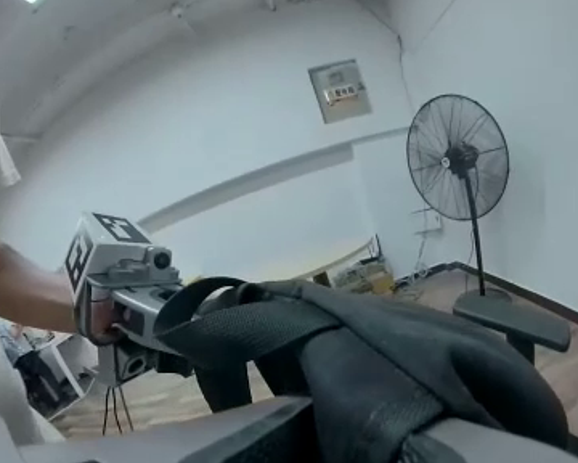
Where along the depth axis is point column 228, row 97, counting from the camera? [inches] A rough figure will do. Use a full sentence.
Measured from the camera, point column 228, row 97 is 87 inches away.
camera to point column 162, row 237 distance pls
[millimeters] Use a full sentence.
Looking through the camera, point column 162, row 237 is about 2436 millimeters away.
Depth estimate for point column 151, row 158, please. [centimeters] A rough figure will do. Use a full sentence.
Relative to the camera, point column 151, row 158 sits at a depth of 232 centimeters.
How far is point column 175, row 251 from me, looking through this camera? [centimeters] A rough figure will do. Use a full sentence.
In camera coordinates, point column 175, row 251 has a depth of 244 centimeters.
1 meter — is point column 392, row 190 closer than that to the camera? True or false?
False
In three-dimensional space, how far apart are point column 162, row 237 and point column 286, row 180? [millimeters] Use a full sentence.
In the real scene, point column 162, row 237 and point column 286, row 180 are separated by 1368 millimeters, point to point.
